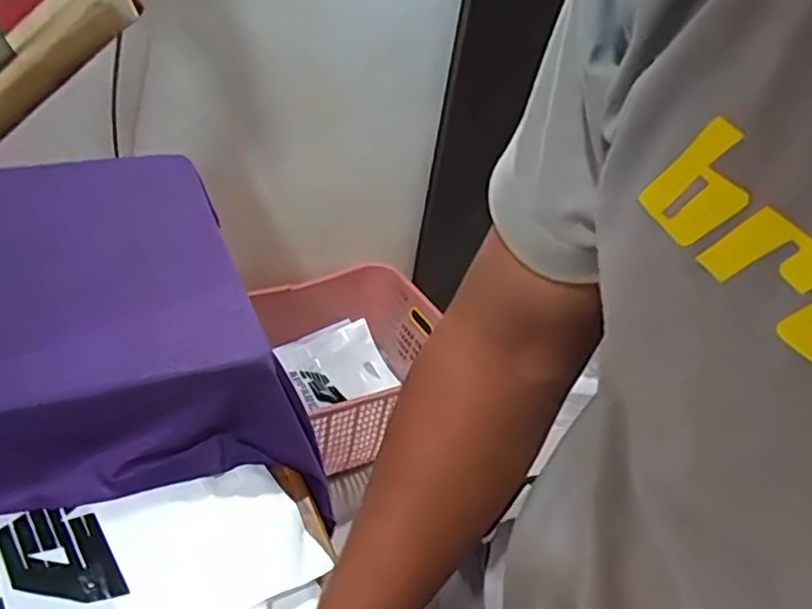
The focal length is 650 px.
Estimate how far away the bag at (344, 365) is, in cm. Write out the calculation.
Edges: (293, 385), (378, 350)
Real size: about 23.7 cm
Size in pixels = sqrt((378 - 293)^2 + (385 - 350)^2) = 92 px
Depth = focal length * real size / size in pixels = 650 * 23.7 / 92 = 167.4 cm
